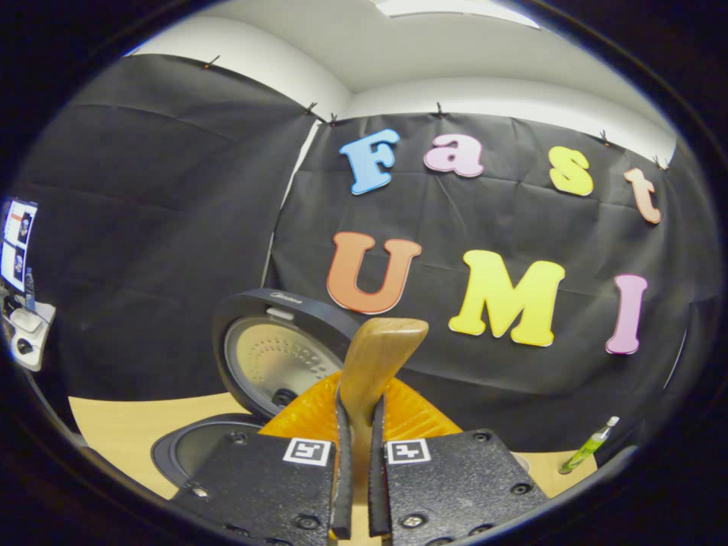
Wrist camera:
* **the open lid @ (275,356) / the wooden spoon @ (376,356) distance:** 199 millimetres
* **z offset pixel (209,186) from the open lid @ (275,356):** 455 millimetres
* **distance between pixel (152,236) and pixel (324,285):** 665 millimetres
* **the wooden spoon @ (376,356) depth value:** 94 millimetres
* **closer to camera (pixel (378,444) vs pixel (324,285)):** Pixel (378,444)
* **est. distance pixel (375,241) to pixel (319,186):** 379 millimetres
